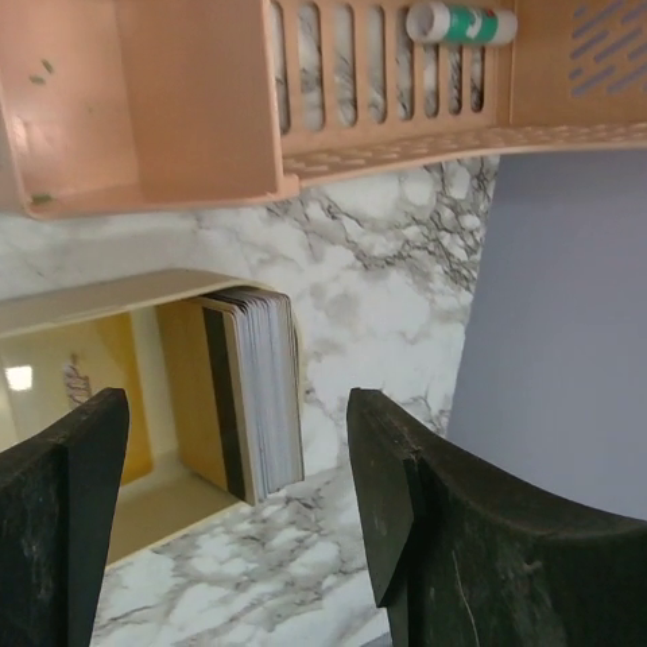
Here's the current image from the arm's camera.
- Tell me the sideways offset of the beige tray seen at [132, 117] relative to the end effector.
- left: 4.4 cm
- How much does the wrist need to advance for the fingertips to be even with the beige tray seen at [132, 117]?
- 12.9 cm
